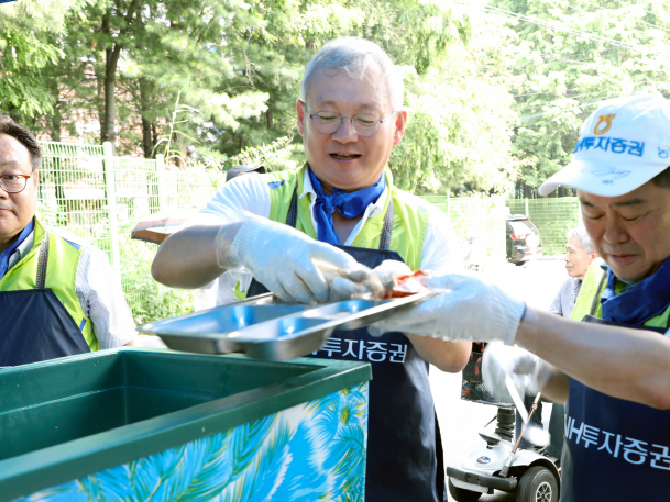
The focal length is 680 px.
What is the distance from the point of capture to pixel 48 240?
7.99 feet

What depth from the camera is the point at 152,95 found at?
43.0 ft

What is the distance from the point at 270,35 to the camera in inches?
532

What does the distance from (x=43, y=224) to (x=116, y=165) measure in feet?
17.5

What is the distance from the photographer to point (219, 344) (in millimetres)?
1065

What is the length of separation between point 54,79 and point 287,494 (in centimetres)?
1254

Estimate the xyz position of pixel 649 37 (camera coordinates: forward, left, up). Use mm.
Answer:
(27898, -12908, 8756)

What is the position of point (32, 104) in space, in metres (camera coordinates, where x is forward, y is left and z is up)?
(9.79, 4.39, 2.12)

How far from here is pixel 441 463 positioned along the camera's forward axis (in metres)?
1.91

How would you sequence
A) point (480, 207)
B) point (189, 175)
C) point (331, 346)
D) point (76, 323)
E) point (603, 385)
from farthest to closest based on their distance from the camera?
point (480, 207)
point (189, 175)
point (76, 323)
point (331, 346)
point (603, 385)

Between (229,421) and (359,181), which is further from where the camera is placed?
(359,181)

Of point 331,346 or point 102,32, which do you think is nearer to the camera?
point 331,346

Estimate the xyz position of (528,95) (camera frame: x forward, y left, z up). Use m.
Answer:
(27.84, -7.94, 6.41)

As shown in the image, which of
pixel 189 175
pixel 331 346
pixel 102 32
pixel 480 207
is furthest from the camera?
pixel 480 207

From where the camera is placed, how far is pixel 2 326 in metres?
2.30

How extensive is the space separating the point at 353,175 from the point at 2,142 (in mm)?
1404

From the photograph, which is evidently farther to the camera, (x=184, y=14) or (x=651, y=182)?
(x=184, y=14)

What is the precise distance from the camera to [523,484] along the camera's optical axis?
12.0 ft

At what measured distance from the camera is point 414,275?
1472 mm

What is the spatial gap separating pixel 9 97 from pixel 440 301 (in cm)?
977

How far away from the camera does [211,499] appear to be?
0.98 metres

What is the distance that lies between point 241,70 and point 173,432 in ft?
45.4

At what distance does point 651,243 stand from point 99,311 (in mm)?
1796
